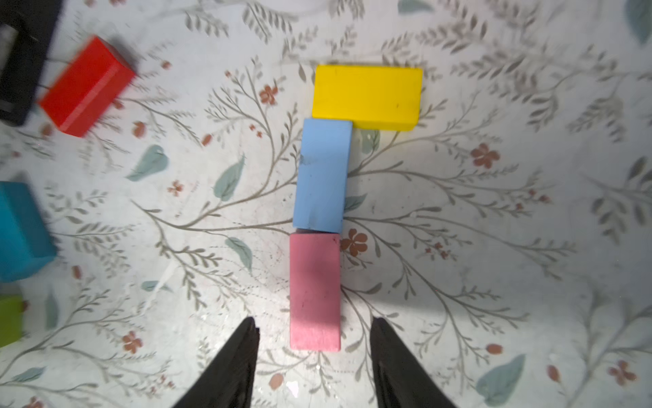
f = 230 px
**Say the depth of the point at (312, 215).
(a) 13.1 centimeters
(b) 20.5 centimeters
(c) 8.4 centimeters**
(a) 13.1 centimeters

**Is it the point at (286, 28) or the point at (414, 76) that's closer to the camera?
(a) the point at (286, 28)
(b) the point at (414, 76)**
(b) the point at (414, 76)

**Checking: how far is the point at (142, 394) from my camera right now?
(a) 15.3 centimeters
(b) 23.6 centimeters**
(a) 15.3 centimeters

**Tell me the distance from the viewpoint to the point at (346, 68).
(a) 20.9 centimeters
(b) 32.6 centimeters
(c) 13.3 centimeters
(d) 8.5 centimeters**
(c) 13.3 centimeters

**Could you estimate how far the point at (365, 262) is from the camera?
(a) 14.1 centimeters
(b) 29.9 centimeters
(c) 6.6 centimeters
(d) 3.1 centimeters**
(a) 14.1 centimeters

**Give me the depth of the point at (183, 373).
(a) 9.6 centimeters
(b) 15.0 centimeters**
(b) 15.0 centimeters

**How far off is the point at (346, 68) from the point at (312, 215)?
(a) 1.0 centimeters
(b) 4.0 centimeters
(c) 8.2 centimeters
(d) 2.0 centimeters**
(c) 8.2 centimeters

